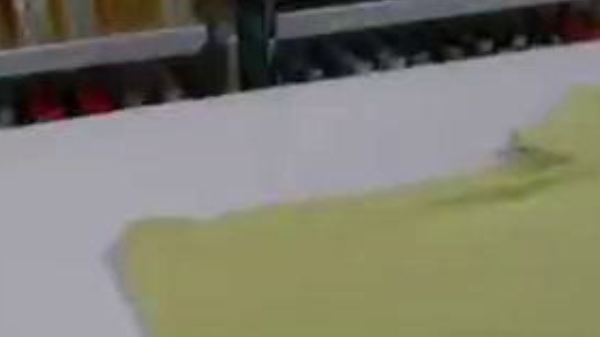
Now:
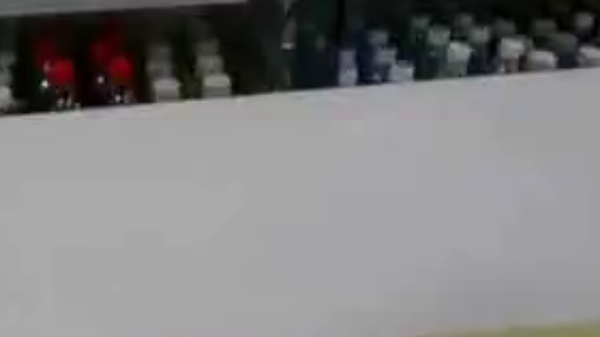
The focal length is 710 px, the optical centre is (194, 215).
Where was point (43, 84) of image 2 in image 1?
hidden
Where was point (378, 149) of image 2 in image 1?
[273, 123]
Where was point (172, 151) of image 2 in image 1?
[139, 135]
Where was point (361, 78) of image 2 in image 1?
hidden
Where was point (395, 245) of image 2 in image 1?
[277, 170]
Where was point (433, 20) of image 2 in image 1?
[358, 56]
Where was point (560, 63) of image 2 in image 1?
hidden
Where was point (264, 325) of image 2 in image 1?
[195, 211]
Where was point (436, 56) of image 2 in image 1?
hidden
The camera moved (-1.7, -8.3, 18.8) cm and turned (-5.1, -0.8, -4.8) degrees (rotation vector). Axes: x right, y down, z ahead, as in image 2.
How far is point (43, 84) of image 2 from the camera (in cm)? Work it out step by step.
Same point in image 1: hidden, so can't triangulate
Estimated depth ≈ 93.9 cm
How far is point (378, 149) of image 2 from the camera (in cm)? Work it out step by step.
Same point in image 1: (273, 123)
Lens distortion: small
Corrected for the turn = (273, 123) rotated by (5.1, 0.8, 4.8) degrees = (295, 65)
Shift in y = 65 − 149 = -84 px
Pixels from centre = 65 − 215 = -150 px
Depth = (focal length × move down − pixels from centre × move ahead) / shift = (710 × (-8.3) − (-150) × 18.8) / (-84) = (-5893 − (-2820)) / (-84) = -3073 / (-84) = 36.6 cm
